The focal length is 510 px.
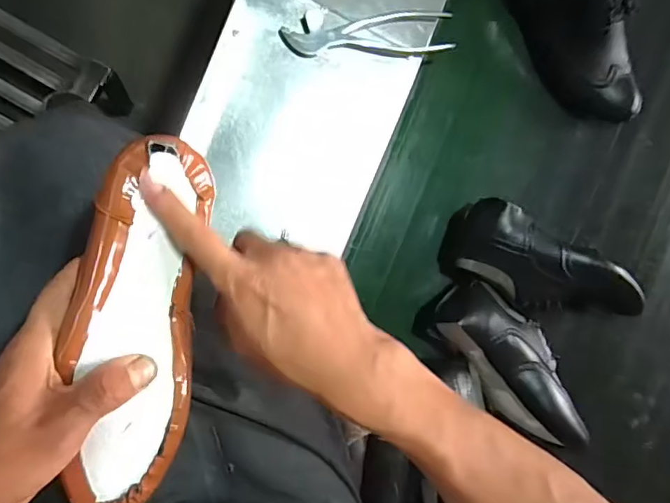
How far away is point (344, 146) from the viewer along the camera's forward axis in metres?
0.615

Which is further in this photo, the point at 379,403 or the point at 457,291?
the point at 457,291

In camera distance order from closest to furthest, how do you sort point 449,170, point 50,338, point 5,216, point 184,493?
point 50,338 < point 184,493 < point 5,216 < point 449,170

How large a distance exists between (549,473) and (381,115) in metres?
0.433

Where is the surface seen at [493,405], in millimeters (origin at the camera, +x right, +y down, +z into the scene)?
(195, 194, 640)

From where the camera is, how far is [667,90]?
2.409 feet

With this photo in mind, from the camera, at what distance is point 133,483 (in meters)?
0.318

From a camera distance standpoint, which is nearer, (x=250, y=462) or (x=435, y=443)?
(x=435, y=443)

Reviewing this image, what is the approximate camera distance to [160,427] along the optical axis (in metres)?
0.320

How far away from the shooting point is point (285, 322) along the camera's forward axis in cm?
31.5

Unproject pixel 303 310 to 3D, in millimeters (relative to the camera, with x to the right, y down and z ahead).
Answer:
(-21, 38, 320)

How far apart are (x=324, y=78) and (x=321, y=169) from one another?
10.3 cm

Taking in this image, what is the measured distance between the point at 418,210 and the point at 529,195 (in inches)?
6.48

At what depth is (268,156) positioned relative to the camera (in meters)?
0.590

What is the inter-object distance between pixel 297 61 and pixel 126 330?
395mm

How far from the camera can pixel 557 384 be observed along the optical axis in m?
0.626

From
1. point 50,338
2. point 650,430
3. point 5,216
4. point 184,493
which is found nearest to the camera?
point 50,338

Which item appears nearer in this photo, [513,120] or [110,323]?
[110,323]

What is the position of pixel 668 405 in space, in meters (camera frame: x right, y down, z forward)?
(0.481, 0.227, 0.762)

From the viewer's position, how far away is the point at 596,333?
71.3cm

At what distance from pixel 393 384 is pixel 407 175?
394 millimetres

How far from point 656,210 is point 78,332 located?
771 millimetres

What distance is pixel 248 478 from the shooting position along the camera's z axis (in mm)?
386
